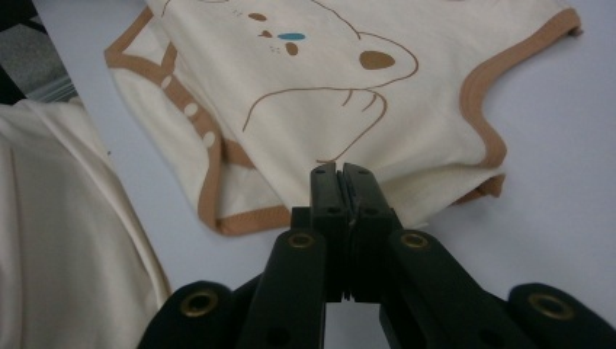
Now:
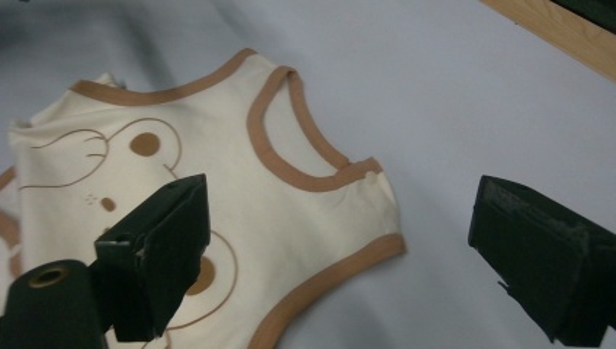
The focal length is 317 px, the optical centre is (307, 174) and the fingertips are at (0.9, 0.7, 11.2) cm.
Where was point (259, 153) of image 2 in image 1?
out of view
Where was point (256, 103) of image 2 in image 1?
out of view
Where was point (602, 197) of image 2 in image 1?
out of view
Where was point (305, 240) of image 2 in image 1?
[471, 34]
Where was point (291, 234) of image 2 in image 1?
[454, 31]
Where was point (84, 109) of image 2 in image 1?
out of view
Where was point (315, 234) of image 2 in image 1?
[480, 29]
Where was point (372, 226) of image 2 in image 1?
[547, 7]
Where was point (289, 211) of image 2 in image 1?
[444, 16]
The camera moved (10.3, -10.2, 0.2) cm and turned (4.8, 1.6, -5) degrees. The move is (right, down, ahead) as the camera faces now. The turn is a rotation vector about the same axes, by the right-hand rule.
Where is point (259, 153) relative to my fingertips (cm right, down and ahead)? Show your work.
Match in image 1: out of view, so can't triangulate
Depth ≈ 23.4 cm
Right of the camera = (x - centre x) * depth / focal length = (259 - 307) * 23.4 / 317 = -3.5 cm
Down from the camera = (y - centre y) * depth / focal length = (153 - 174) * 23.4 / 317 = -1.6 cm
Offset = (right, down, depth) - fingertips = (-3.5, -1.6, 23.4) - (0.9, 0.7, 11.2) = (-4.4, -2.3, 12.2) cm
Between the fingers? no
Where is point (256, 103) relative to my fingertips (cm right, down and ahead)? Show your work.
Match in image 1: out of view, so can't triangulate
Depth ≈ 26.0 cm
Right of the camera = (x - centre x) * depth / focal length = (256 - 307) * 26.0 / 317 = -4.2 cm
Down from the camera = (y - centre y) * depth / focal length = (103 - 174) * 26.0 / 317 = -5.8 cm
Offset = (right, down, depth) - fingertips = (-4.2, -5.8, 26.0) - (0.9, 0.7, 11.2) = (-5.1, -6.5, 14.8) cm
Between the fingers? no
